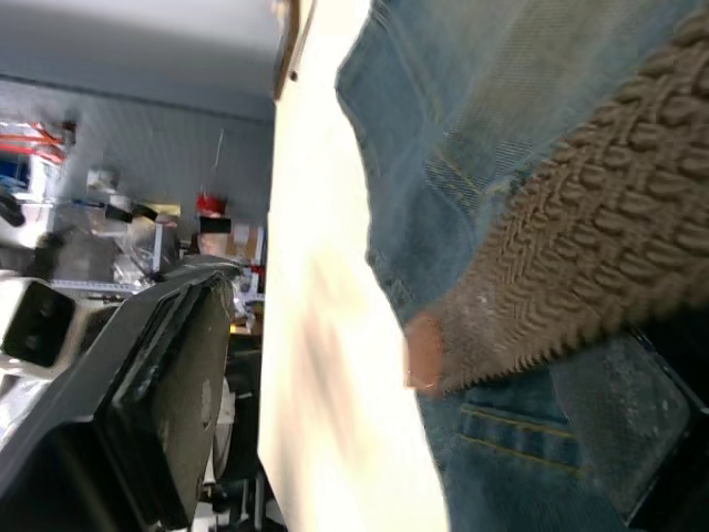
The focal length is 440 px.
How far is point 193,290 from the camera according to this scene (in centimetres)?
7.8

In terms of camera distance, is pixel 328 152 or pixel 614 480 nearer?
pixel 614 480

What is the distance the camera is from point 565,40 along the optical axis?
12.1 centimetres

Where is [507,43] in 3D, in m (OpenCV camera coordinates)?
(0.052, -0.073, 0.146)

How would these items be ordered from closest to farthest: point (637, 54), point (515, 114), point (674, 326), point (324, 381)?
point (674, 326) → point (637, 54) → point (515, 114) → point (324, 381)

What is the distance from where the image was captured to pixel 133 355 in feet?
0.204

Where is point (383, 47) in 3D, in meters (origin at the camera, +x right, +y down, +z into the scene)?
(0.020, -0.137, 0.278)

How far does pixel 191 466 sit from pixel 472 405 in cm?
9.7

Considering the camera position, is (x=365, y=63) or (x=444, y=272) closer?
(x=444, y=272)

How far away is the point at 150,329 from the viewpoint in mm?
67

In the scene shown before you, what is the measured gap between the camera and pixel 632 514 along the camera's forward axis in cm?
6.5

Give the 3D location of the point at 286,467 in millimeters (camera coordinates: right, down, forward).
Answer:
(-80, 247, 519)

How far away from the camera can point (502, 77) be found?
0.149 m

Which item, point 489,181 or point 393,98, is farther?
point 393,98

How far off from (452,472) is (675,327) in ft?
0.355

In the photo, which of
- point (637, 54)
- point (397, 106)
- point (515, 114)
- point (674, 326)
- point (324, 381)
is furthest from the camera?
point (324, 381)

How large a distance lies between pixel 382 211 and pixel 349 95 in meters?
0.118

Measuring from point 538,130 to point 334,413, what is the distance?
28.1cm

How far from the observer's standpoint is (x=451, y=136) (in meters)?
0.183

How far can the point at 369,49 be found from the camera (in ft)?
0.989

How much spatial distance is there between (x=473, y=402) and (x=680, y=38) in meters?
0.110

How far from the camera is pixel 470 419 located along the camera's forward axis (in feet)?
0.460

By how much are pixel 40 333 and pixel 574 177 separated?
27.4 cm
